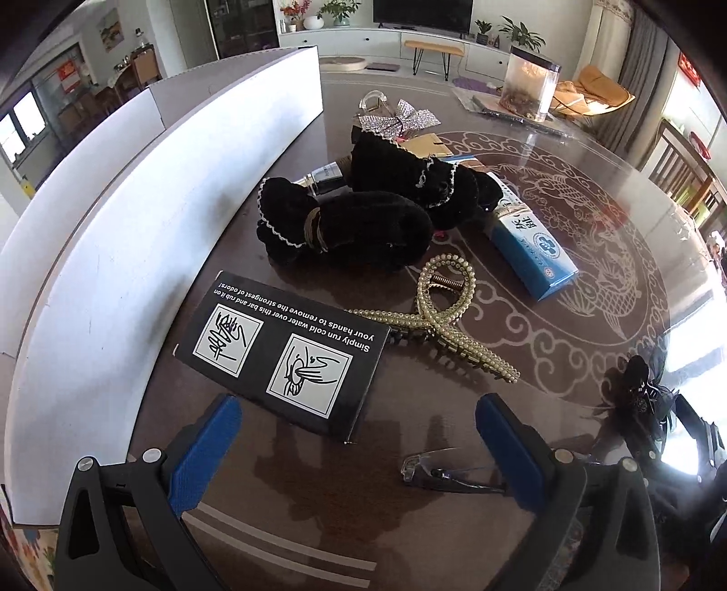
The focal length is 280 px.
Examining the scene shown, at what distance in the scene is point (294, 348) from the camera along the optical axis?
0.404ft

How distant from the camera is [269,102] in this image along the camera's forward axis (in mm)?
194

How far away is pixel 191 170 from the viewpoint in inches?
5.69

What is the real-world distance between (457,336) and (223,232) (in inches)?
7.24

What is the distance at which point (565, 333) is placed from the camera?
0.154 m

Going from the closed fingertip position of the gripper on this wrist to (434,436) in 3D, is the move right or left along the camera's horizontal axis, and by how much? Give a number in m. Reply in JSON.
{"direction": "right", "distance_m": 0.041}

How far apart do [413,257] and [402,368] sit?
0.211ft

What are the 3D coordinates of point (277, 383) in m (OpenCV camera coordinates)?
(-0.034, 0.030, 0.117)

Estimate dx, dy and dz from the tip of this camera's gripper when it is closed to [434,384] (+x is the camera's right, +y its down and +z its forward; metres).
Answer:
(0.043, 0.003, 0.014)

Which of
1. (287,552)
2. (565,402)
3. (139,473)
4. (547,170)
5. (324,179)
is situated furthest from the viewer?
(547,170)

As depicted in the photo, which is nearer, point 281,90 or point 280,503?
point 280,503

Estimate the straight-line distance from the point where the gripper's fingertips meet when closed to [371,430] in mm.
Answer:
26

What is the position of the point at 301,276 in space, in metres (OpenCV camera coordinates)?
(-0.034, -0.024, 0.174)

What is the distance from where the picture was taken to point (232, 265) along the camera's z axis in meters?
0.181

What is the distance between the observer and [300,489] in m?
0.121

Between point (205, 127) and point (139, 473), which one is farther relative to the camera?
point (205, 127)

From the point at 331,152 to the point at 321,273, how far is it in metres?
0.143

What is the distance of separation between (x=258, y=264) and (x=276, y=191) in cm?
5.1

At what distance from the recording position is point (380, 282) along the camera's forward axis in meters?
0.171

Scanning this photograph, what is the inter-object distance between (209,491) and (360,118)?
0.923ft

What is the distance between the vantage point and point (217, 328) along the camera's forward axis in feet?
0.416

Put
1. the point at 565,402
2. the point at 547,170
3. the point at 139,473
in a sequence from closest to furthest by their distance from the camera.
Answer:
1. the point at 139,473
2. the point at 565,402
3. the point at 547,170

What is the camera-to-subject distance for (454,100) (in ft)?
1.016

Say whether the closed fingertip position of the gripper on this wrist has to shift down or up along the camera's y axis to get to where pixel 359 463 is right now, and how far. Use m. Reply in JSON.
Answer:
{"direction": "down", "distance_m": 0.040}

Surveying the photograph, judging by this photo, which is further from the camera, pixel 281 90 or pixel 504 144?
pixel 504 144

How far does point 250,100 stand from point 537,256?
252mm

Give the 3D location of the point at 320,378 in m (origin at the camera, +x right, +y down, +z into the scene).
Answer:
(-0.015, 0.027, 0.118)
